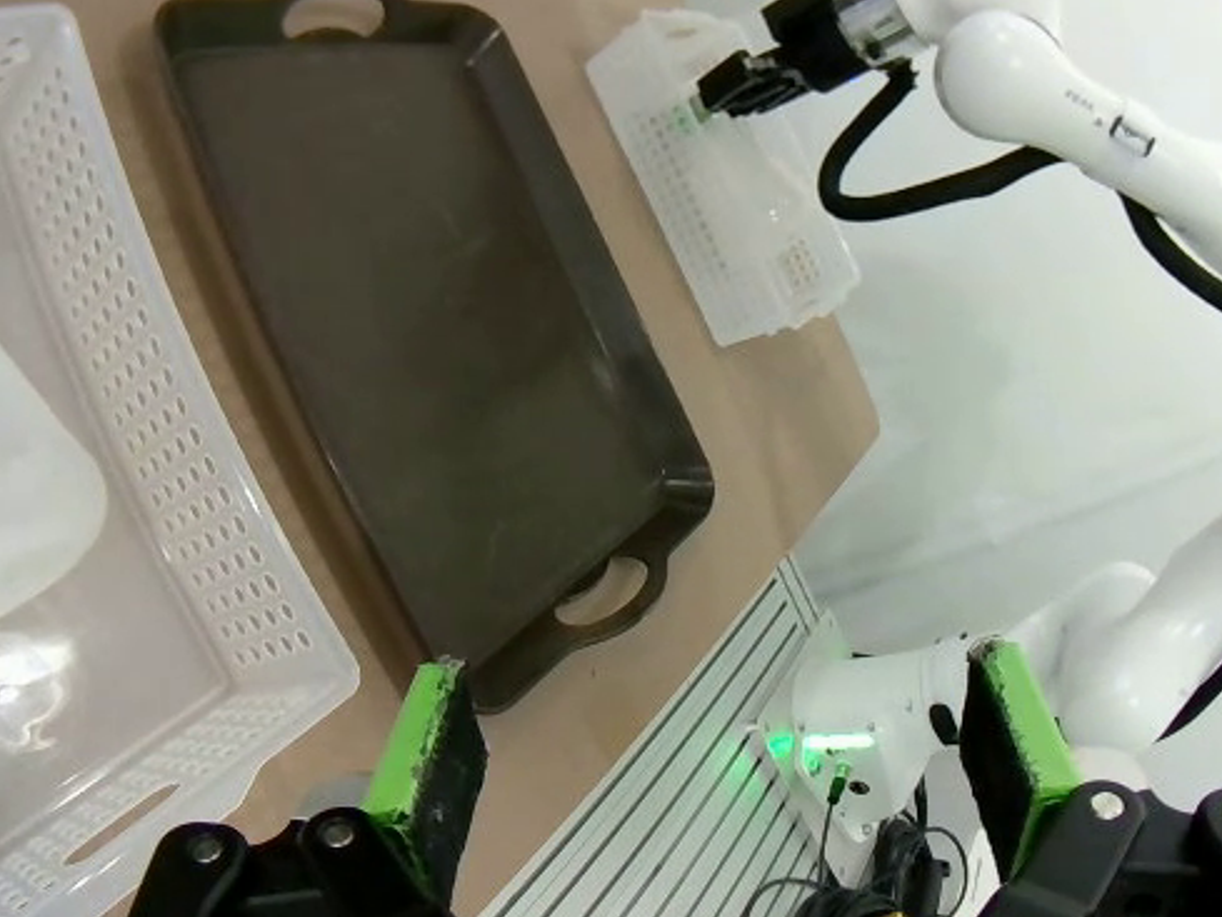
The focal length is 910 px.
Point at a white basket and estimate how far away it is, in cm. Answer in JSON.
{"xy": [725, 183], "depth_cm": 70.3}
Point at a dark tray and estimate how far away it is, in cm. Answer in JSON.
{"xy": [436, 291], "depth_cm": 50.3}
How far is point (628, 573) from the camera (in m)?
0.56
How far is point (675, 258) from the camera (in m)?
0.75
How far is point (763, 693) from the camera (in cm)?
92.2
